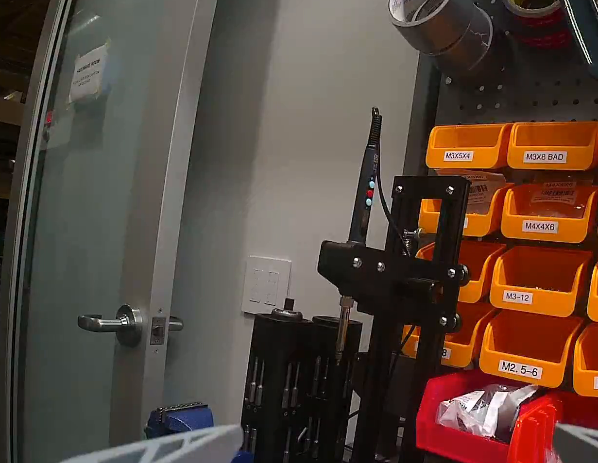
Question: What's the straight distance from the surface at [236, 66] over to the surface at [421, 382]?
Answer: I get 90.3 centimetres.

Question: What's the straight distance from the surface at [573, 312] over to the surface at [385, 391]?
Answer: I get 22.2 centimetres.

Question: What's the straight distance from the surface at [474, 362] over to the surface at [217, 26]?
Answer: I get 104.3 centimetres.

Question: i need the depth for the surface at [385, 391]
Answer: Estimated at 50.6 centimetres.

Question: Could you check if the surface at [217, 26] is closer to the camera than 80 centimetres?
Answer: nope

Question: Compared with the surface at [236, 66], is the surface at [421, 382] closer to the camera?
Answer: yep

